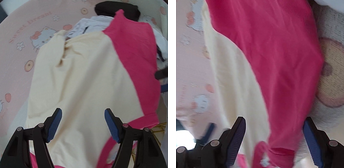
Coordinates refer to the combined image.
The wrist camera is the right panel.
1. i need the depth for the point at (178, 26)
(A) 59.4 in
(B) 109.7 in
(C) 32.1 in
(D) 17.4 in
D
2. What's the as-the-crow-flies distance from the point at (180, 50) to the point at (198, 39)?
(A) 4.7 in
(B) 3.3 in
(C) 6.7 in
A
3. If I'm looking through this camera, how far away is the point at (198, 39)?
(A) 29.1 in
(B) 8.6 in
(C) 12.9 in
(D) 19.4 in
D
4. ok so the point at (200, 119) and the point at (181, 37), which one is further away from the camera in this shot
(A) the point at (200, 119)
(B) the point at (181, 37)
A
